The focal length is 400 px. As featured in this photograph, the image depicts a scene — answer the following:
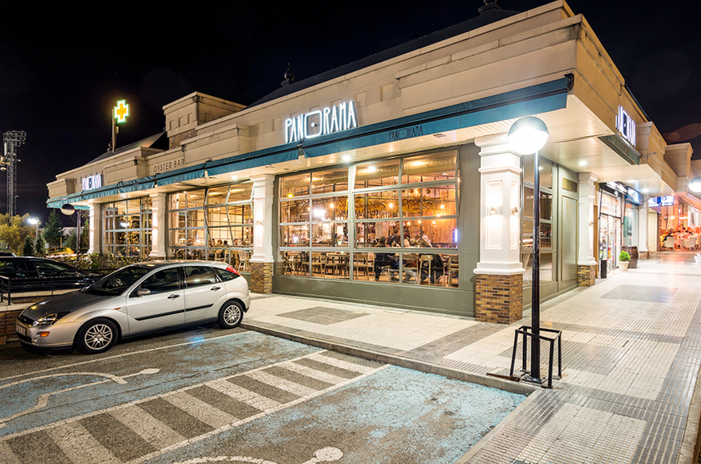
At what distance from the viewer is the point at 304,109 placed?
474 inches

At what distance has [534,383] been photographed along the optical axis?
5.13 meters

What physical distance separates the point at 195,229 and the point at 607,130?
49.0 ft

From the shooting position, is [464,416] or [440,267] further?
[440,267]

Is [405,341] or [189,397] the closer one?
[189,397]

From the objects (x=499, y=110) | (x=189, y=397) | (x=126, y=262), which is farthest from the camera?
(x=126, y=262)

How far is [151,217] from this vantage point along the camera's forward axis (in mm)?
20453

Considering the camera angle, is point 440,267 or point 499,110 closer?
point 499,110

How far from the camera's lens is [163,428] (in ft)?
13.7

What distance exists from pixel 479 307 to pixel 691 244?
49090 mm

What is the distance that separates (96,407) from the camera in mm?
4703

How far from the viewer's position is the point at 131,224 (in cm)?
2142

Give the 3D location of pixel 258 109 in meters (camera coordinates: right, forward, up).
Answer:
(-3.04, 13.34, 4.05)

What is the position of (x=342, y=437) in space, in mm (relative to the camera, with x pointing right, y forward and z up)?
(-83, 3988, -2022)

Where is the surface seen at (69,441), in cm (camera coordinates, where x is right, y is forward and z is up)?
(-270, 389, -202)

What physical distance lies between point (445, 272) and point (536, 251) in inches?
188

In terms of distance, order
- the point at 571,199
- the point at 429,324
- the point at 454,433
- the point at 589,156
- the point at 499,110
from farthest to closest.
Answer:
1. the point at 571,199
2. the point at 589,156
3. the point at 429,324
4. the point at 499,110
5. the point at 454,433

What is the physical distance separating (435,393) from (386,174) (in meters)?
6.99

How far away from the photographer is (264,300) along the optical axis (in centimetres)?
1232

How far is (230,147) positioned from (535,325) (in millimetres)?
11402

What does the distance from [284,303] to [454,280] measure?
16.2 ft

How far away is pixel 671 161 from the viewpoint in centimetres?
1889

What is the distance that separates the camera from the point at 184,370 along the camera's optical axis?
6.08m
